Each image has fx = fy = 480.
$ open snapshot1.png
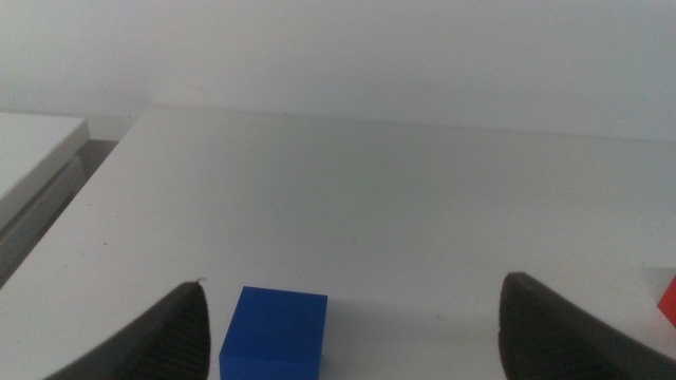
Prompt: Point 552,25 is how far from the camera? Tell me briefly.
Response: Around 0.560 meters.

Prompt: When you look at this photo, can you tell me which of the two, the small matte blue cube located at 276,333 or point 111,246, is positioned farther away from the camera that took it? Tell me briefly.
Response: Point 111,246 lies farther out.

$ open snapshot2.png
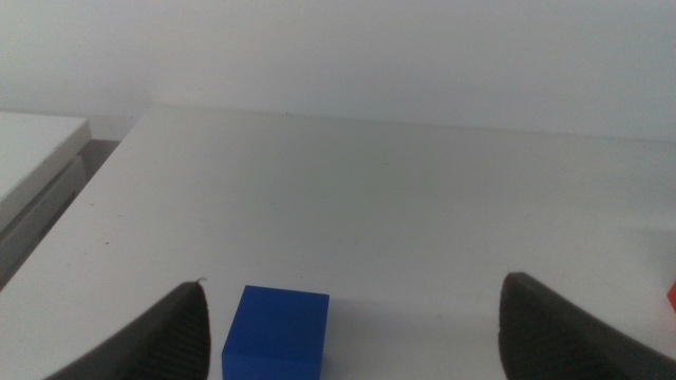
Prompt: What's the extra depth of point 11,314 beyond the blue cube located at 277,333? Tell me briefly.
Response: Approximately 0.062 meters.

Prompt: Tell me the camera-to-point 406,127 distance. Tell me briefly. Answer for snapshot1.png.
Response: About 0.620 meters.

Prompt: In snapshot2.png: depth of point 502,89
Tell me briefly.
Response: Roughly 0.600 meters from the viewpoint.

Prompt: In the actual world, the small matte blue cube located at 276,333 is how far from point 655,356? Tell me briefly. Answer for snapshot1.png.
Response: 0.205 meters

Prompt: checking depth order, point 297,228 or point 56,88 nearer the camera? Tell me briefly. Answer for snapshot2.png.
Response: Going with point 297,228.

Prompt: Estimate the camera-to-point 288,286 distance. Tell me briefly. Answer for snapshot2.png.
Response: About 0.359 meters from the camera.

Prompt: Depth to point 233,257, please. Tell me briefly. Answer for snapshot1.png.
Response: Maybe 0.383 meters.

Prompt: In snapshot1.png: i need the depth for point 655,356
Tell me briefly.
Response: Roughly 0.078 meters from the viewpoint.

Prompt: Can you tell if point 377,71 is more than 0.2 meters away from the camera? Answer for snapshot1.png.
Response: Yes.

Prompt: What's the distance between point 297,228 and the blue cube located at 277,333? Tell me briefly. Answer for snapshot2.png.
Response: That's roughly 0.168 meters.

